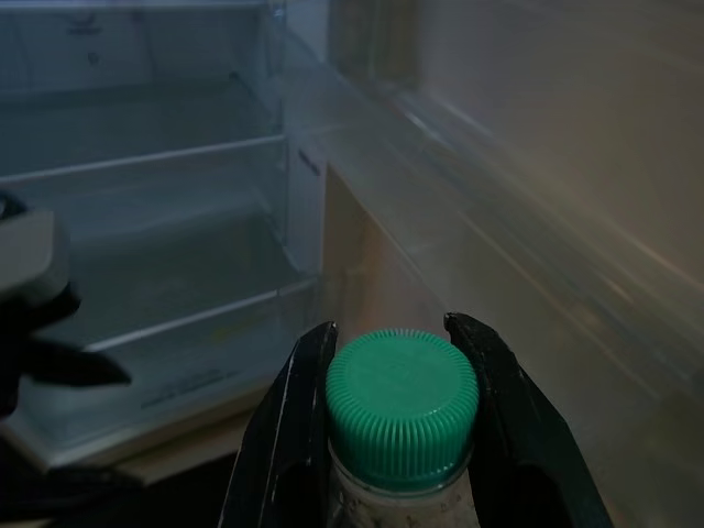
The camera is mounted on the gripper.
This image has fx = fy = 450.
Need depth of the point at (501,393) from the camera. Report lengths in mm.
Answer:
Approximately 74 mm.
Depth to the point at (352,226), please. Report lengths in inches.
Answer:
Close to 17.5 in.
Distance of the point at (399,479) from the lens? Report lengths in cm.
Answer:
It's 7.1 cm away.
